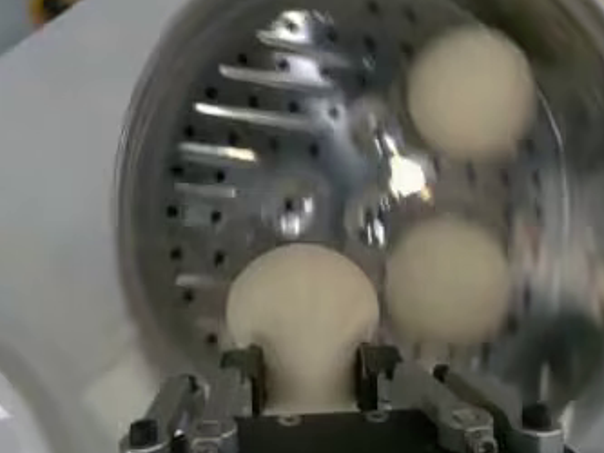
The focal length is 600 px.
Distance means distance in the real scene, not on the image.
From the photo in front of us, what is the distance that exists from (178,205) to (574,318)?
0.235 metres

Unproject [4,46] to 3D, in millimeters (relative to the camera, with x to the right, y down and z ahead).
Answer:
(-468, -284, 922)

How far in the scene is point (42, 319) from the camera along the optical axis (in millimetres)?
457

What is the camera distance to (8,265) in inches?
17.71

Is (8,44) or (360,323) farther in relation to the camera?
(8,44)

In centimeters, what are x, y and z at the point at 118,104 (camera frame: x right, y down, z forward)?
(-14.5, -9.7, 46.9)

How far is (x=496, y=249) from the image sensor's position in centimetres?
33.8

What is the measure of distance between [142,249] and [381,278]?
139 millimetres

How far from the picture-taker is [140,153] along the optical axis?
323 mm

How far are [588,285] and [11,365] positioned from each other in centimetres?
40.7

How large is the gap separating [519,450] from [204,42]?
0.260 metres

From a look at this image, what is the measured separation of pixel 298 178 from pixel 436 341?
12.1 cm

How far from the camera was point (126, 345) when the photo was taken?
1.555 ft

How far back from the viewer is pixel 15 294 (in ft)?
1.482

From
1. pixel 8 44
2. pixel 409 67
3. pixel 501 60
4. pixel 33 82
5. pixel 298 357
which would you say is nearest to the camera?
pixel 298 357

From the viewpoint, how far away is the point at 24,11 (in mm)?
920

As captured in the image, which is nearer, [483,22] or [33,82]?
[483,22]

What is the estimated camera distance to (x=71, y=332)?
463 mm

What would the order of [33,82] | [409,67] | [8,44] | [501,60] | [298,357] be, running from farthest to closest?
[8,44], [33,82], [409,67], [501,60], [298,357]

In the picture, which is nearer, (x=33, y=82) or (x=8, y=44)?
(x=33, y=82)

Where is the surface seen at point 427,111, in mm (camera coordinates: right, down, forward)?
(70, -65, 338)

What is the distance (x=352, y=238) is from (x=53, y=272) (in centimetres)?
24.5

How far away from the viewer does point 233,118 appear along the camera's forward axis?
342 millimetres
